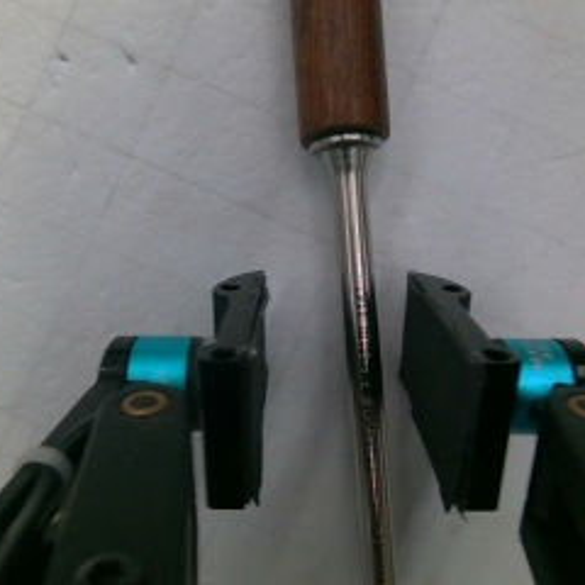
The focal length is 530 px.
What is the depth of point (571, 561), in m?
0.064
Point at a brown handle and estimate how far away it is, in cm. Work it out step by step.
Position in the image: (337, 25)
Edge pixels: (295, 74), (382, 67)
Size in the image = √((382 - 295)² + (74 - 67)²) = 87 px
Physical size ≈ 1.6 cm
Distance = focal length × physical size / size in the image = 530 × 1.6 / 87 = 9.7 cm
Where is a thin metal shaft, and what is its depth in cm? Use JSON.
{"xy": [344, 152], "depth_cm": 9.9}
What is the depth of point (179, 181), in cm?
11.1
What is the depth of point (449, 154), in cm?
11.1
